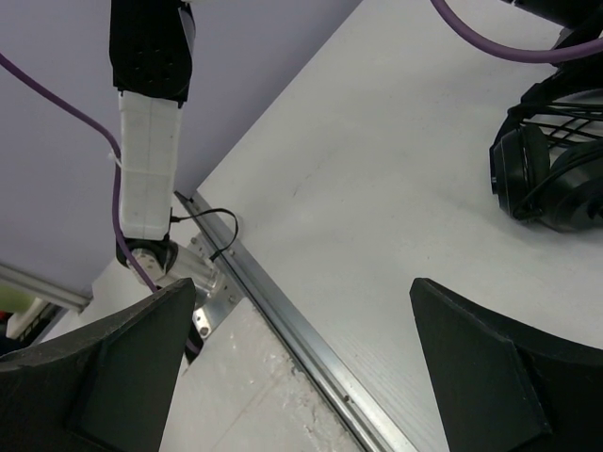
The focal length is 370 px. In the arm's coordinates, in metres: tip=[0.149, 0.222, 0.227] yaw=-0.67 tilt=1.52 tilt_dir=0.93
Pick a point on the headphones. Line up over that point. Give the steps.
Headphones: pixel (560, 195)
Spot straight below the gripper: (463, 403)
Offset right in the picture ≈ 0.125 m
Offset up in the picture ≈ 0.124 m
Picture right, in the arm's axes = (cos(yaw), sin(yaw)) = (cos(-0.67), sin(-0.67)) = (0.784, -0.621)
Picture up, in the arm's axes = (-sin(yaw), cos(yaw)) = (0.621, 0.784)
Move = offset right × picture right + offset up × picture up = 0.125 × (0.784, -0.621) + 0.124 × (0.621, 0.784) = (0.175, 0.020) m
Target = tip + move = (0.149, 0.222) + (0.175, 0.020) = (0.324, 0.242) m
Length of the move = √(0.175² + 0.020²) = 0.176 m
Lined up to begin with (within 0.02 m)? 0.176 ≥ 0.02, so no
